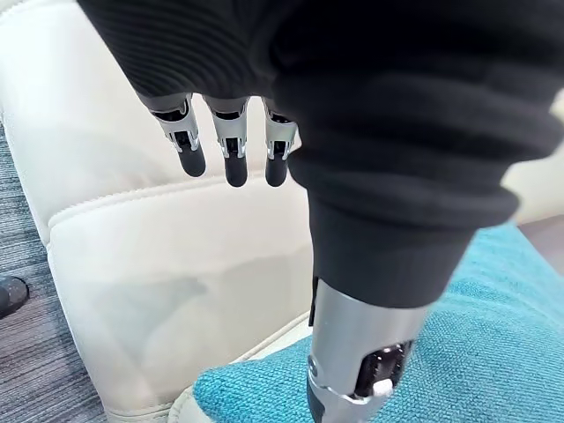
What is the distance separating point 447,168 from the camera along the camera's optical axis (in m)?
0.048

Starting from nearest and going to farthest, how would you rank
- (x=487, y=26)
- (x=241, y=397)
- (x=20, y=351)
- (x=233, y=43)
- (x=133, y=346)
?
(x=487, y=26) → (x=233, y=43) → (x=241, y=397) → (x=133, y=346) → (x=20, y=351)

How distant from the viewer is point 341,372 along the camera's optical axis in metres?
0.070

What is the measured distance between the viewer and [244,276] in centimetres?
27.2

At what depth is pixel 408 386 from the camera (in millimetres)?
131

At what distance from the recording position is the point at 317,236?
0.208 ft

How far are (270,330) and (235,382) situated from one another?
0.411 ft

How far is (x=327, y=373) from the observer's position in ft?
0.239

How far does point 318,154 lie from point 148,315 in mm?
239

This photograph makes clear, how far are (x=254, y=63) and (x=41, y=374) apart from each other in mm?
684

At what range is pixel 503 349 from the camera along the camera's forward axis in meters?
0.146

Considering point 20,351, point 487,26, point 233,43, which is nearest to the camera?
point 487,26

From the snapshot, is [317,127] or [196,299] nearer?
[317,127]

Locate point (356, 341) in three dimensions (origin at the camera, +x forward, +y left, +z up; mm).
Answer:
(65, -16, -29)

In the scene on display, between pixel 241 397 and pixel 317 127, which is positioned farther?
pixel 241 397

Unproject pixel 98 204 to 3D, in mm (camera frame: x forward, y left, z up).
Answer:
(255, 182, 14)

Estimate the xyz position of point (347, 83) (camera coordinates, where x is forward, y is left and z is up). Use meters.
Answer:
(0.047, -0.010, 0.024)

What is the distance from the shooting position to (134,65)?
0.079 meters

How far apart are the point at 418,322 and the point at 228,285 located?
224mm

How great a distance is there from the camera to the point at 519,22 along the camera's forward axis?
0.128 feet

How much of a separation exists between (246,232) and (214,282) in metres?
0.061

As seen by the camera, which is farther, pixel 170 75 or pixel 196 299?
pixel 196 299

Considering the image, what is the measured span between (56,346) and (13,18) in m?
0.525
